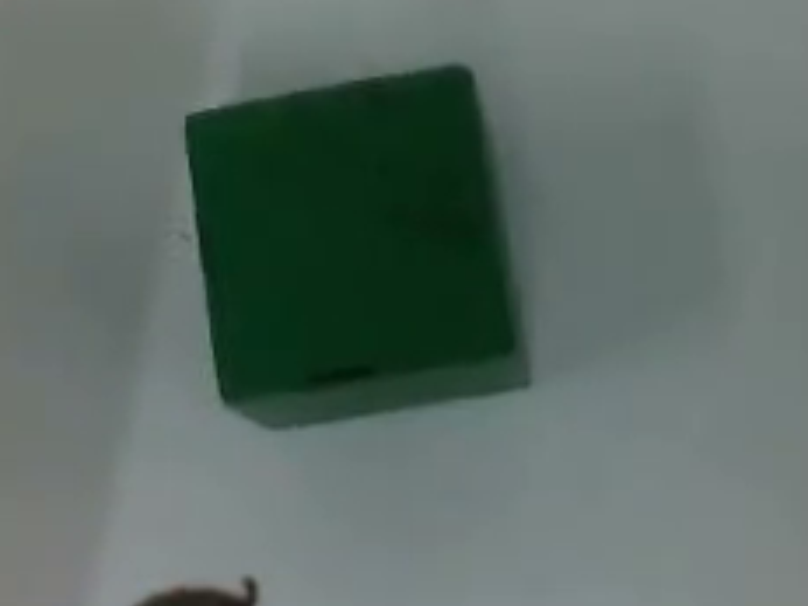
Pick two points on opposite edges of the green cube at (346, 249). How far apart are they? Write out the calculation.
Physical size ≈ 4.9 cm
Endpoints: (205, 273), (505, 223)
Size in pixels = sqrt((505 - 205)^2 + (273 - 223)^2) = 304 px
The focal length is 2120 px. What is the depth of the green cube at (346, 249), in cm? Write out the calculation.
Depth = focal length * physical size / size in pixels = 2120 * 4.9 / 304 = 34.2 cm
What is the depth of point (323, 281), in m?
0.341
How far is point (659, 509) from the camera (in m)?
0.373
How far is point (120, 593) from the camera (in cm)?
38.1
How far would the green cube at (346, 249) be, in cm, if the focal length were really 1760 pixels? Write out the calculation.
Depth = focal length * physical size / size in pixels = 1760 * 4.9 / 304 = 28.4 cm
